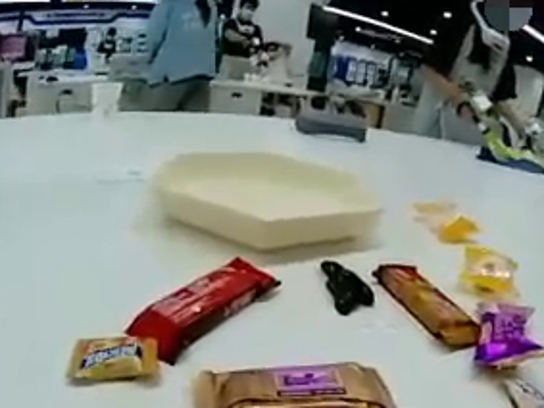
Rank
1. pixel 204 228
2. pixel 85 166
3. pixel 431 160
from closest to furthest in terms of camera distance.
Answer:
1. pixel 204 228
2. pixel 85 166
3. pixel 431 160

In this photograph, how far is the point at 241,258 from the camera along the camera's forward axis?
0.868 ft

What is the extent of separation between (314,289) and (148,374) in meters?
0.128

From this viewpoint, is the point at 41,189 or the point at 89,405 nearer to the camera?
the point at 89,405

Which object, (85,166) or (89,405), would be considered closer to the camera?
(89,405)

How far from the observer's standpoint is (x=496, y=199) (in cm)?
62.2

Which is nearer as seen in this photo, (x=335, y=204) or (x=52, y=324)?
(x=52, y=324)

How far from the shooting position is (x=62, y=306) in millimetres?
208

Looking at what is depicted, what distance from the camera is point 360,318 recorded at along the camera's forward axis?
0.232 meters

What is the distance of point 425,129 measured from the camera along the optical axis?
1.592m

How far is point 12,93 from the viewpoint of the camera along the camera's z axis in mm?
1859

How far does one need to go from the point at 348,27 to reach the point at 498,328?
582.9cm

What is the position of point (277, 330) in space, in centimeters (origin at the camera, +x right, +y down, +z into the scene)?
(0.2, 6.8, 21.4)

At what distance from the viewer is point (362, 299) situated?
24.4 cm

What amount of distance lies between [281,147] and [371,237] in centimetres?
39.0

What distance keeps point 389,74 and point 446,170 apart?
16.639 feet

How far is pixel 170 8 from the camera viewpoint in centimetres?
205.0

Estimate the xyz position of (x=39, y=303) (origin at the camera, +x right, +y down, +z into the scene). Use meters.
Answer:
(-0.140, 0.051, 0.207)

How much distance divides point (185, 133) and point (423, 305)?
1.938 ft

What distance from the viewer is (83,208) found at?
349 millimetres

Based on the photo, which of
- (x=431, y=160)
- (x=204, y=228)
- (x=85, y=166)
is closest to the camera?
(x=204, y=228)

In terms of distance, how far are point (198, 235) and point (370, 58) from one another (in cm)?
562.1

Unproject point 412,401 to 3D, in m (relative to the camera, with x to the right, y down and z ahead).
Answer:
(0.064, 0.092, 0.166)
